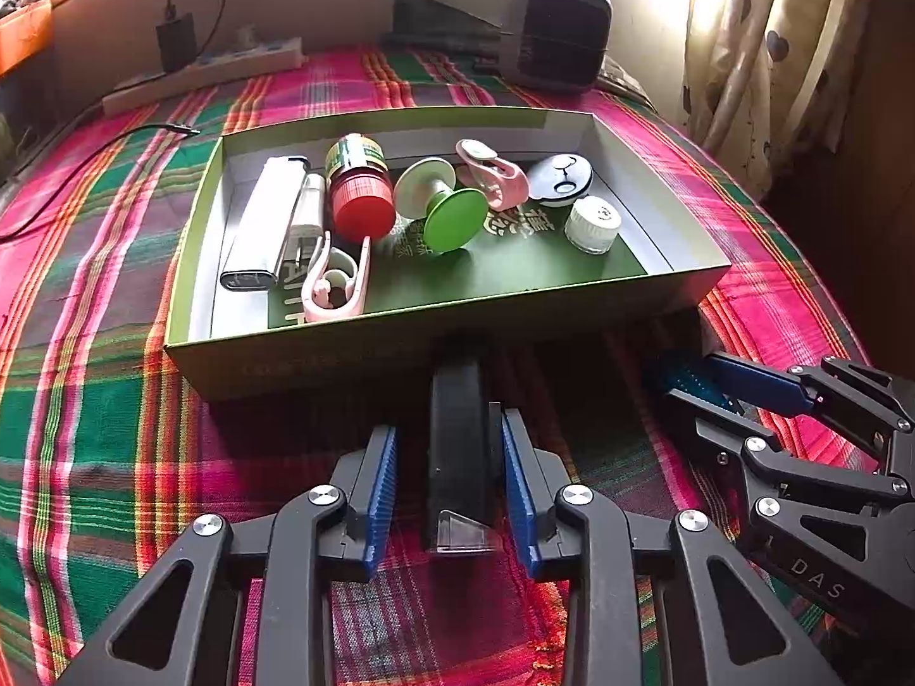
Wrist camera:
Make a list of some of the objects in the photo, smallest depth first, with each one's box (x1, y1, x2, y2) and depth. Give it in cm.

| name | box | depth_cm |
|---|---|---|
| white rectangular device | [220, 156, 308, 291] | 12.6 |
| pink plastic clip | [301, 232, 371, 323] | 14.8 |
| red-capped bottle | [325, 134, 396, 242] | 15.8 |
| green round plastic stand | [423, 189, 489, 253] | 16.5 |
| green cardboard box | [165, 107, 730, 401] | 17.6 |
| white bottle cap | [564, 196, 621, 254] | 18.1 |
| pink plastic clip | [456, 139, 530, 211] | 19.0 |
| white power strip | [102, 37, 305, 117] | 33.1 |

